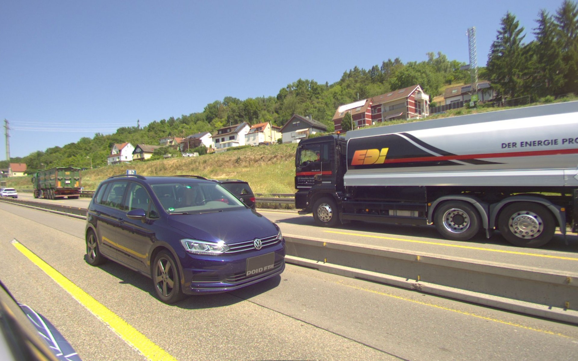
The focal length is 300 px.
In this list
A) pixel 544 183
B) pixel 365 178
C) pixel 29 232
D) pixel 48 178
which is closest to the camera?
pixel 544 183

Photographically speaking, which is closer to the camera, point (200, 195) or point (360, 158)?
point (200, 195)

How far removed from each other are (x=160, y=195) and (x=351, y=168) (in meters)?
5.69

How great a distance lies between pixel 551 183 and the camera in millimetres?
6219

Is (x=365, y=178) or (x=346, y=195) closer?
(x=365, y=178)

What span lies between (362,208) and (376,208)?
68cm

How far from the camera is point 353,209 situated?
30.6 feet

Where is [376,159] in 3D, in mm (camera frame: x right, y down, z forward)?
(2663, -562, 8718)

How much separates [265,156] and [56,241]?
182 ft

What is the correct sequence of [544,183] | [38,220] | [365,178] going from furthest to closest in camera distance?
[38,220]
[365,178]
[544,183]

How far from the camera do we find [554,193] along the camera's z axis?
25.1 ft

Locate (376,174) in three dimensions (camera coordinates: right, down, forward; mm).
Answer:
(2679, -134, 8750)

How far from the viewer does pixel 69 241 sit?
8.06 m

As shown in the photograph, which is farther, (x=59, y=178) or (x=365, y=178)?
(x=59, y=178)

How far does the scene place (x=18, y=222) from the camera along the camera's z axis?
13058 millimetres

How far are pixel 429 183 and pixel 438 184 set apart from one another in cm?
22

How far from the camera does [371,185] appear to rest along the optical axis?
8.78 meters

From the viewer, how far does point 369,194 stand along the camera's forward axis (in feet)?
29.3

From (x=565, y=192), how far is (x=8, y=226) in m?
18.2

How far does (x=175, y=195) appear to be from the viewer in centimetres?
647

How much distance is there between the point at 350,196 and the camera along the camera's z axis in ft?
31.8

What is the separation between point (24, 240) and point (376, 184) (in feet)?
32.8

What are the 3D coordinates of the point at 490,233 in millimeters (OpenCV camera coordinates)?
(4830, 1226, 7052)
